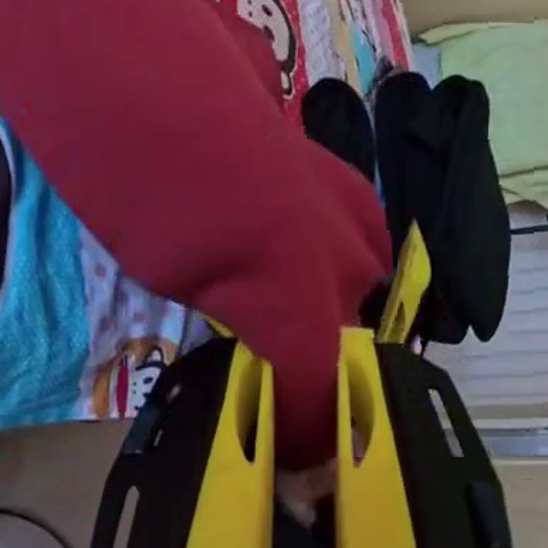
Tell me by how much the point at (521, 313) is farther from the camera than the point at (497, 13).
0.37 m
Tell me by how much the point at (466, 361) is farther from the camera than the point at (538, 437).
0.85 m
Tell me by how much the point at (487, 244) is farther from the camera than the point at (27, 304).
0.29 m
For this image, determine the depth of the point at (479, 3).
1.74 m
How far off is the point at (466, 361) from the point at (479, 3)?
2.14 m
